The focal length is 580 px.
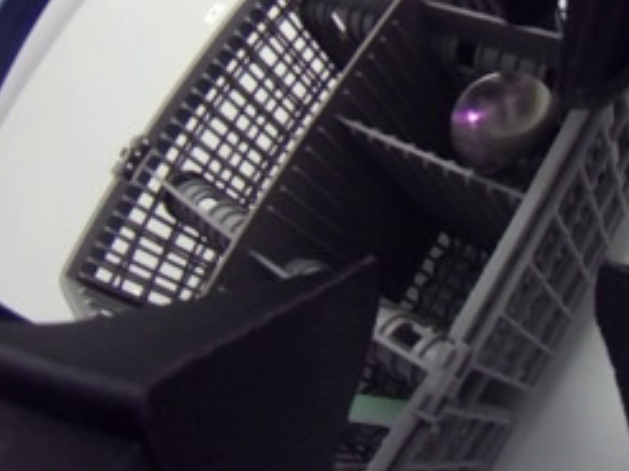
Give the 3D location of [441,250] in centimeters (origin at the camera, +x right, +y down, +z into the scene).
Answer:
(5.6, 0.7, 25.4)

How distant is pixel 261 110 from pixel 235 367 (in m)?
0.189

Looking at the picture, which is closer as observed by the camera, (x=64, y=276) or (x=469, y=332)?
(x=469, y=332)

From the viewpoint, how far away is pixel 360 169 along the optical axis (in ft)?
0.642

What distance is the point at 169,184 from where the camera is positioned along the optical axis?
0.226 m

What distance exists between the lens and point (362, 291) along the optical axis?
0.109 metres

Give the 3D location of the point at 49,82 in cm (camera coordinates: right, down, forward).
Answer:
(-29.1, -14.2, 55.7)

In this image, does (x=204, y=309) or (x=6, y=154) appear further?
(x=6, y=154)

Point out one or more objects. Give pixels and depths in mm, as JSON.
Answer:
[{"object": "spoon", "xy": [500, 118], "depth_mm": 130}]

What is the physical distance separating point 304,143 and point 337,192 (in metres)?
0.025

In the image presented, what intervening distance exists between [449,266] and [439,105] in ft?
0.253

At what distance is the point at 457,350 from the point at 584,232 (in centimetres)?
7.2

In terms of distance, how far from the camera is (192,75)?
0.220m

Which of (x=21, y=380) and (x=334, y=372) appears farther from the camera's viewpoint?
(x=334, y=372)

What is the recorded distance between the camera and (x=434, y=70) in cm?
19.6

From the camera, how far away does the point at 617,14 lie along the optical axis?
0.074 meters

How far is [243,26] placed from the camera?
0.224m

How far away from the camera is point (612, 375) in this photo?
0.207 meters
